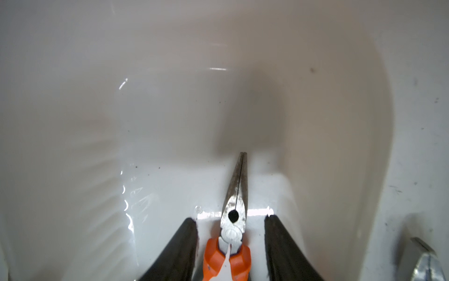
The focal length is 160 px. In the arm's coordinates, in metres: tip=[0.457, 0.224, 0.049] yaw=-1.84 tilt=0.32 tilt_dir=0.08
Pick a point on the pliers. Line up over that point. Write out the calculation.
Pliers: pixel (234, 206)
Where the gripper would land: (230, 209)
Offset right in the image ≈ 0.003 m
Offset up in the image ≈ 0.002 m
Image right, in the arm's axes = (cos(yaw), sin(yaw)) = (cos(-1.84), sin(-1.84)) = (-0.266, -0.964)
Image up, in the arm's axes = (-sin(yaw), cos(yaw)) = (0.964, -0.266)
Move = offset right × image right + offset up × image up = 0.003 × (-0.266, -0.964) + 0.002 × (0.964, -0.266) = (0.001, -0.003) m
Target = tip + move = (0.457, 0.224) + (0.001, -0.003) = (0.458, 0.221) m
Length of the move = √(0.001² + (-0.003)²) = 0.003 m
Lined up to begin with (within 0.02 m)? 0.003 < 0.02, so yes
